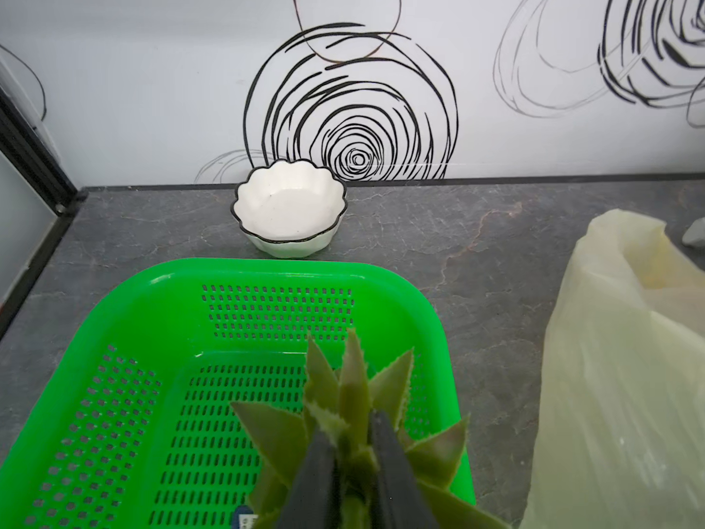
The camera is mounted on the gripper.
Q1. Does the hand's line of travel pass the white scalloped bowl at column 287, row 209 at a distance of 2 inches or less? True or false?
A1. false

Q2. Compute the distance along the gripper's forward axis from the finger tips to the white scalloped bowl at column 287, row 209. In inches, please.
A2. 13.6 inches

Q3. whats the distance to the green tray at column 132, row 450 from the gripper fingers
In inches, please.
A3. 10.0 inches

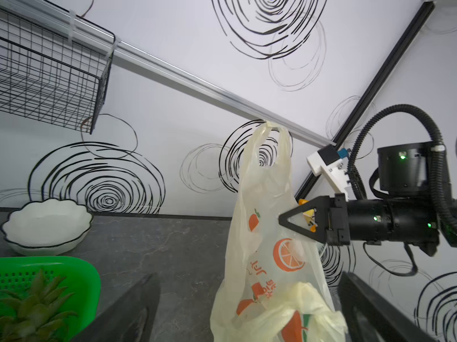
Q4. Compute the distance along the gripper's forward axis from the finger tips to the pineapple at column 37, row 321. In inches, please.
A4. 3.4 inches

